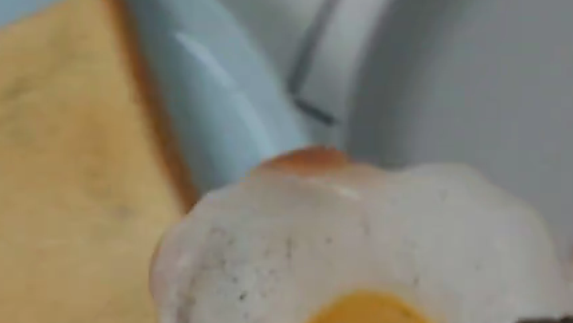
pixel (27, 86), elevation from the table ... 2.0 cm.
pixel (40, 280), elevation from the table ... 2.2 cm.
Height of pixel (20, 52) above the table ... 2.0 cm.
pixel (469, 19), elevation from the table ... 0.0 cm.
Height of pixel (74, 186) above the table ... 2.2 cm.
